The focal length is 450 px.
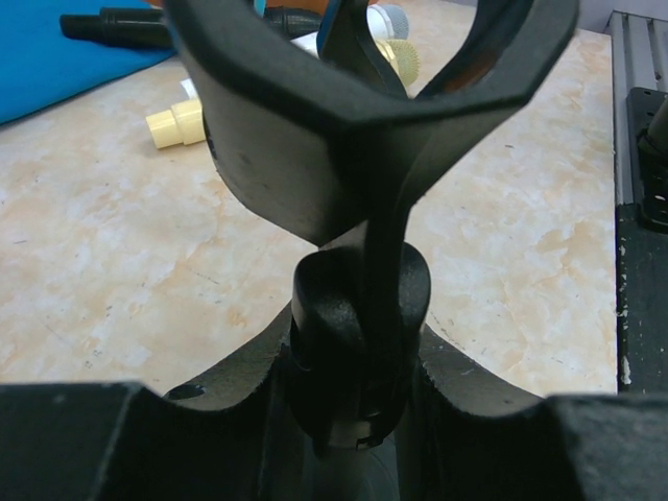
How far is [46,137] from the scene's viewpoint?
35.9cm

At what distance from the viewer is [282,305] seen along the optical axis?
0.264m

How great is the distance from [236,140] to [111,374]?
0.213 meters

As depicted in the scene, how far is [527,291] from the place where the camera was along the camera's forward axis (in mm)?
275

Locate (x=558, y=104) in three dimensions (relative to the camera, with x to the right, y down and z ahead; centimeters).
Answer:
(21.4, -13.8, 41.9)

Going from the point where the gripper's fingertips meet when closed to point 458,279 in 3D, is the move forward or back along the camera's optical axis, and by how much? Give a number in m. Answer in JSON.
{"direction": "forward", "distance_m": 0.131}

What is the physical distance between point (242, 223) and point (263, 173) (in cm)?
24.2

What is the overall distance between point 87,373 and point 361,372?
20.1cm

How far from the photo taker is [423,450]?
9.8 cm

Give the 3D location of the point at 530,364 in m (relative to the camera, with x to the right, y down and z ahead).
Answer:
(0.108, 0.063, 0.243)

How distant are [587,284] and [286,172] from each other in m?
0.275

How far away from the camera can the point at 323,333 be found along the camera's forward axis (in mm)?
84

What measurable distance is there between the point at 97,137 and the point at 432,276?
28.2 cm

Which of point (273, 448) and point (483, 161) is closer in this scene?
point (273, 448)

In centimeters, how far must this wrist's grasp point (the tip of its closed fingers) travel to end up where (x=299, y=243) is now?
15.0

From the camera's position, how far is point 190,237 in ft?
0.970

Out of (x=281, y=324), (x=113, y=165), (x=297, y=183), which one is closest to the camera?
(x=297, y=183)

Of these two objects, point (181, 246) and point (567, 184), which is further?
point (567, 184)

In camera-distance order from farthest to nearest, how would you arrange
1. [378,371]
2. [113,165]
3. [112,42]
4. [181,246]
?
[112,42]
[113,165]
[181,246]
[378,371]

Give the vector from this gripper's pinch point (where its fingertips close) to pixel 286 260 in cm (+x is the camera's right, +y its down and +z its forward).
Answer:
(-3.5, -1.3, 13.6)

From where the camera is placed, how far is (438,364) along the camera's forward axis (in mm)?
92

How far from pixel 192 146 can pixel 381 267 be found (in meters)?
0.320

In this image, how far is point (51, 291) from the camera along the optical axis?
0.869 ft

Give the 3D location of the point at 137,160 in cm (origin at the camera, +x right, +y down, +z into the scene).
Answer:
(-14.8, -6.8, 34.4)

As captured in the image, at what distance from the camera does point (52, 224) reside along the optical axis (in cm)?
29.8

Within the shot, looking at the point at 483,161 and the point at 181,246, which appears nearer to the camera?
the point at 181,246

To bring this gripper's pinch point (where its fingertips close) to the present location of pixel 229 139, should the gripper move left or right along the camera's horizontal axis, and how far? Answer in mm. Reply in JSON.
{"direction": "left", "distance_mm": 20}
